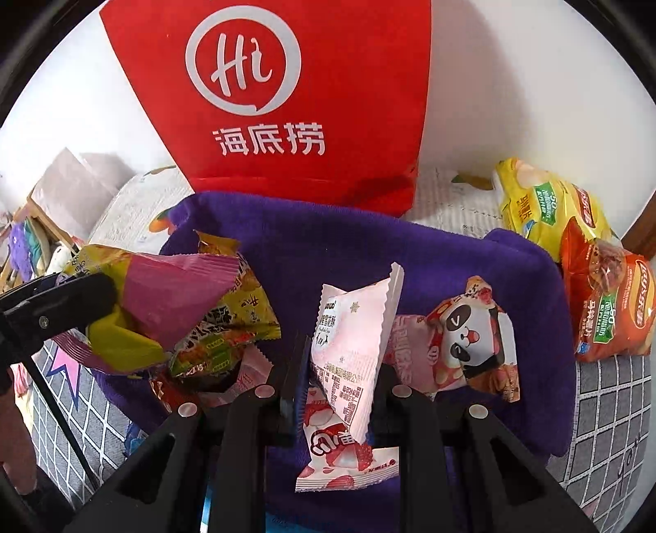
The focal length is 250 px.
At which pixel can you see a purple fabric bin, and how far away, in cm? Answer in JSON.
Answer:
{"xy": [471, 262], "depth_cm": 16.8}

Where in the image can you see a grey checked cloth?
[610, 410]

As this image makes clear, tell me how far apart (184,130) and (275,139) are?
3.47 inches

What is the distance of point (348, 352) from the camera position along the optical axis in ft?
0.26

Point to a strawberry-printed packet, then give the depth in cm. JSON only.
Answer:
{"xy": [348, 458], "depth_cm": 11.5}

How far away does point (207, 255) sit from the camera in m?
0.12

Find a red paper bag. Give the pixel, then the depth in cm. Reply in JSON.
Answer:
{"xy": [287, 103], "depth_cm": 12.9}

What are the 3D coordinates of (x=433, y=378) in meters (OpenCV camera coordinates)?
(0.053, 0.053, 0.119)

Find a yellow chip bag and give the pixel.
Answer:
[545, 204]

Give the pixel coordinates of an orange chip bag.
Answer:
[606,303]

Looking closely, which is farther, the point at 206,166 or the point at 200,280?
the point at 206,166

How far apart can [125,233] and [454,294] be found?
1.332 ft

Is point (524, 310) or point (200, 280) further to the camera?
point (524, 310)

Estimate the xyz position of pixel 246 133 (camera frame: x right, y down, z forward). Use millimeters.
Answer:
(-64, -108, 158)

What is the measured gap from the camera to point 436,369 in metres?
0.12

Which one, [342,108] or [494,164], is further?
[494,164]

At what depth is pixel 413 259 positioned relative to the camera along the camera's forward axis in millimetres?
182

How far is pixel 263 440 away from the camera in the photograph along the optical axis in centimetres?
6.1

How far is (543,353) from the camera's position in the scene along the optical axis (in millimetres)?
124

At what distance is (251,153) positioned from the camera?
0.18m

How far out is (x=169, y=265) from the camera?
0.10m

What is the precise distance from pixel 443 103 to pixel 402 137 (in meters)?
0.14

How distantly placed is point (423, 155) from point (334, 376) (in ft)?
0.91
